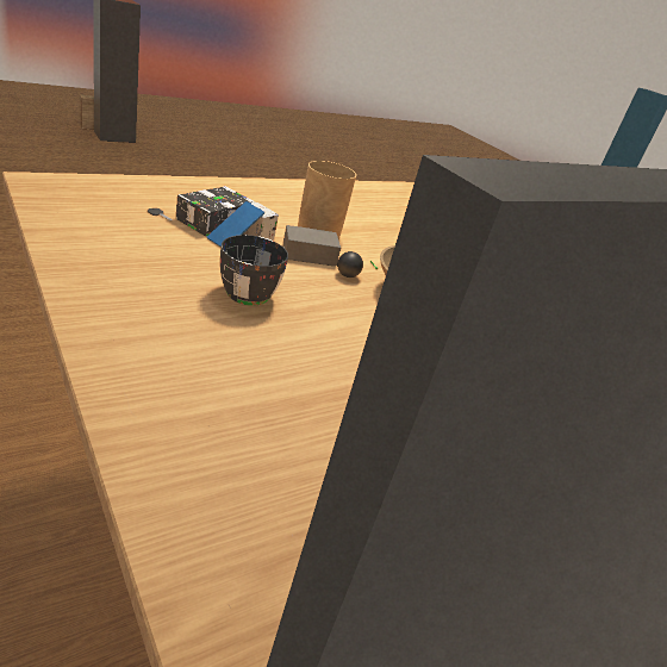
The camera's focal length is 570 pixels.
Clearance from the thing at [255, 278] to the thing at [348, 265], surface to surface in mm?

About 128 millimeters.

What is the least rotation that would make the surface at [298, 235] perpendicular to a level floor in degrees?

About 89°.

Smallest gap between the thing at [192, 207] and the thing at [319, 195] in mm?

About 82 millimeters.

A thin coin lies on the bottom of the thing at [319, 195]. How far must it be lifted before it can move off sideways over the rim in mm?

About 117 millimeters.

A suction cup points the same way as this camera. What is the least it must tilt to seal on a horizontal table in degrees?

About 58°.

